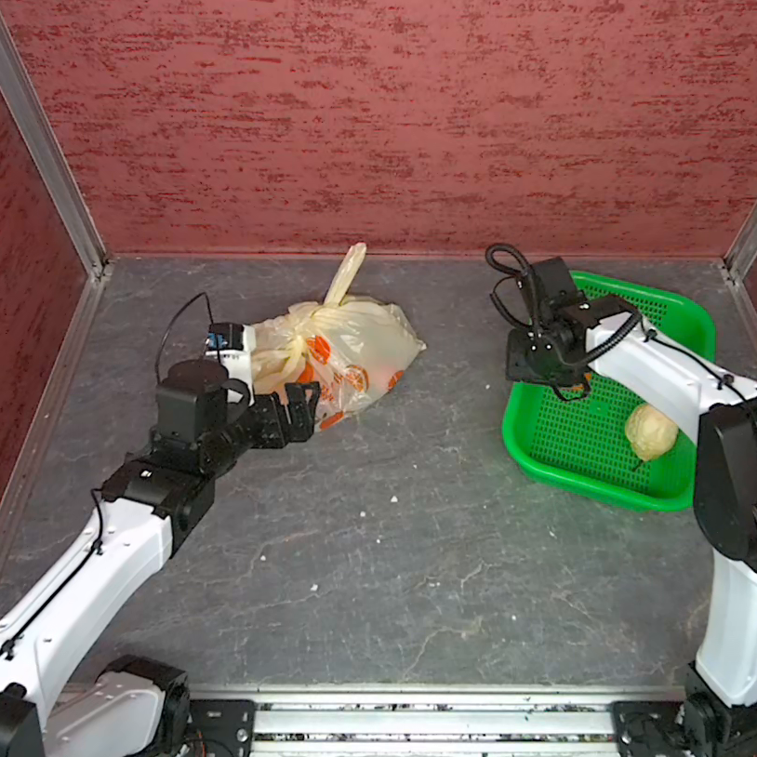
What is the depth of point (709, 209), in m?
1.190
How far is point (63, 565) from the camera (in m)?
0.509
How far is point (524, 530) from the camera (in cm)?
91.5
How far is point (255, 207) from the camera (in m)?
1.181
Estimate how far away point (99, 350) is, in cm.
112.2
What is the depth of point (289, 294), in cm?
118.9
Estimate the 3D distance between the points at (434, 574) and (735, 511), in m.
0.441
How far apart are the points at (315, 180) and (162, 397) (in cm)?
60.5
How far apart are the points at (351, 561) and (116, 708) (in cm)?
35.7
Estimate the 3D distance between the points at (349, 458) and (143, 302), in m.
0.478
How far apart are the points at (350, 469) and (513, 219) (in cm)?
53.6
